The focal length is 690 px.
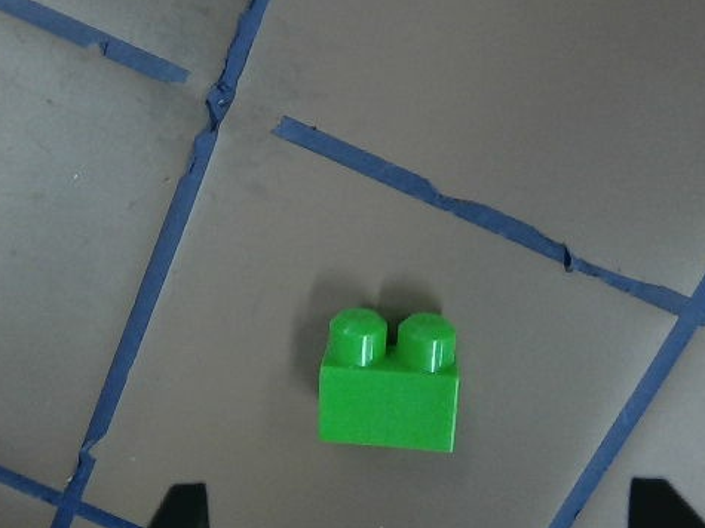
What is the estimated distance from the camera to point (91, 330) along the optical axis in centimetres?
34.8

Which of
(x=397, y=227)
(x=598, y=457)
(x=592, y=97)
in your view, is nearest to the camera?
(x=592, y=97)

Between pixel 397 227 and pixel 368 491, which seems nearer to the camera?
pixel 397 227

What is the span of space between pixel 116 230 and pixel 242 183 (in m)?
0.067

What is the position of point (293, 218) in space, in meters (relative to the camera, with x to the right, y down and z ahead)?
(-0.028, -0.021, 0.321)

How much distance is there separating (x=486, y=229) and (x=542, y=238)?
0.085 feet

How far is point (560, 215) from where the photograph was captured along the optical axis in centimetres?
30.8

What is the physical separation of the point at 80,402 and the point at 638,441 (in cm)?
28.3

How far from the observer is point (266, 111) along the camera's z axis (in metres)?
0.308

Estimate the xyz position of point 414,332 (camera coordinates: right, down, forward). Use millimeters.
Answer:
(28, 31, 308)

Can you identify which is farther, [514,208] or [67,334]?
[67,334]

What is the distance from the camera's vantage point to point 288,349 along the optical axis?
1.120ft

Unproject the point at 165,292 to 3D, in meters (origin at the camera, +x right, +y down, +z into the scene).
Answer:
(-0.091, 0.014, 0.339)

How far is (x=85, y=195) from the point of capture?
328mm

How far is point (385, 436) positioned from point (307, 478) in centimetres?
6.9

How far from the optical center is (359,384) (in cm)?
30.9

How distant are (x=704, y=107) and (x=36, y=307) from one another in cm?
32.6

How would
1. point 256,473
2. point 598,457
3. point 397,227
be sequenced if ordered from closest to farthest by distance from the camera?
point 397,227
point 598,457
point 256,473

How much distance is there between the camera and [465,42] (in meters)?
0.291

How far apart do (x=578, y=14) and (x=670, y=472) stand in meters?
0.223

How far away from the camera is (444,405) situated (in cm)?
30.7

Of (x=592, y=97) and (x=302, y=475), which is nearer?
(x=592, y=97)

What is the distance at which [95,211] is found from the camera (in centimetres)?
33.0
